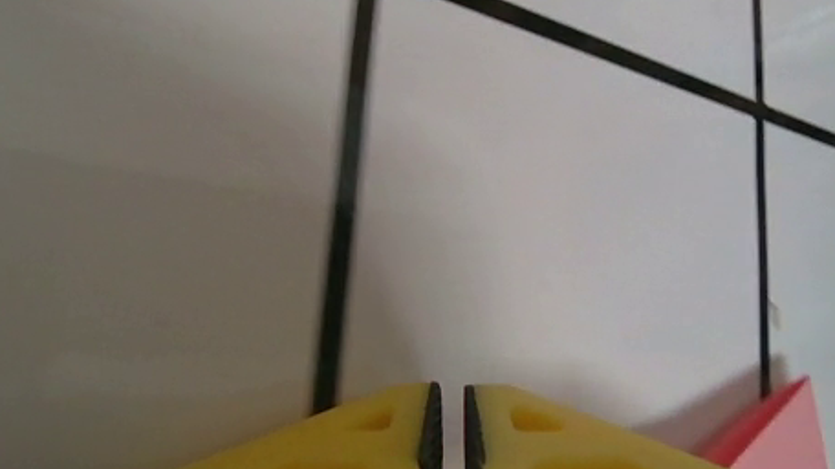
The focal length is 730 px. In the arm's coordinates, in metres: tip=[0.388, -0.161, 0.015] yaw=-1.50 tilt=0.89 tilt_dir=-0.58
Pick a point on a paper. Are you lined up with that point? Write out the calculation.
Paper: pixel (784, 460)
Where the gripper would land if it went straight down: (418, 409)
Offset right in the picture ≈ 0.084 m
Offset up in the picture ≈ -0.016 m
Picture right, in the arm's axes = (cos(yaw), sin(yaw)) = (cos(-1.50), sin(-1.50)) = (0.071, -0.997)
Picture up, in the arm's axes = (-sin(yaw), cos(yaw)) = (0.997, 0.071)
Move = offset right * picture right + offset up * picture up = 0.084 * (0.071, -0.997) + (-0.016) * (0.997, 0.071) = (-0.010, -0.085) m
New position = tip + move = (0.388, -0.161) + (-0.010, -0.085) = (0.378, -0.246) m
Length of the move = sqrt((-0.010)^2 + (-0.085)^2) = 0.086 m
Lined up (within 0.02 m)? 0.086 >= 0.02, so no
